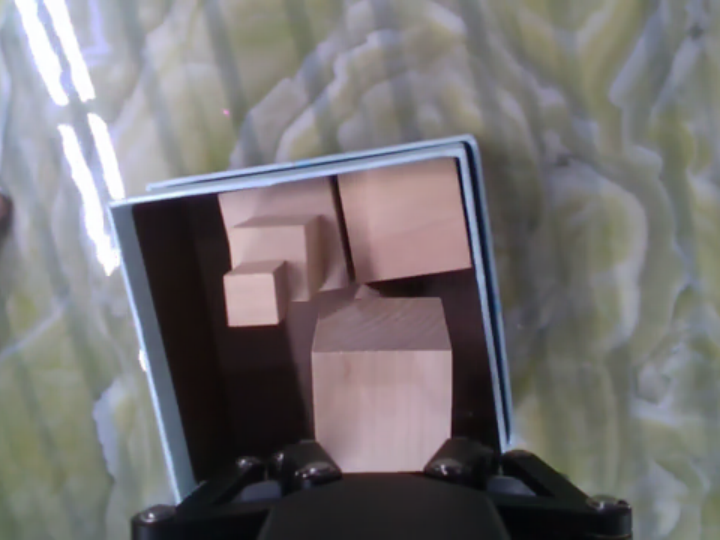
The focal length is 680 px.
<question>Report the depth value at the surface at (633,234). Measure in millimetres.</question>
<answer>~328 mm.</answer>
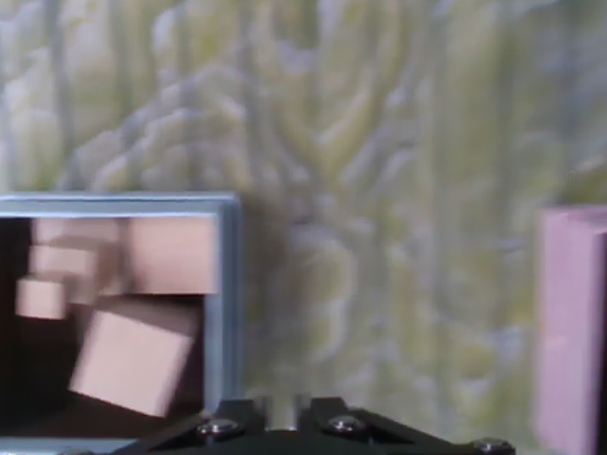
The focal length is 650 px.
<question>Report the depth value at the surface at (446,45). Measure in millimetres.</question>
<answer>~426 mm.</answer>
